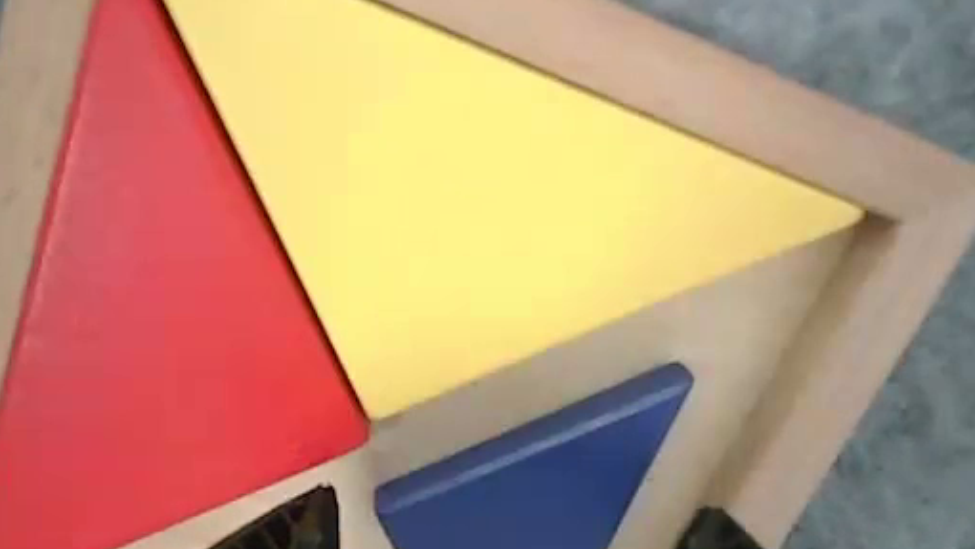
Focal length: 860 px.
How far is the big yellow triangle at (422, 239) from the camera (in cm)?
11.5
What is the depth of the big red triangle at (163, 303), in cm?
11.6
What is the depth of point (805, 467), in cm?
13.0
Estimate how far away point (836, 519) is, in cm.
14.1
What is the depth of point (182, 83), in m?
0.110
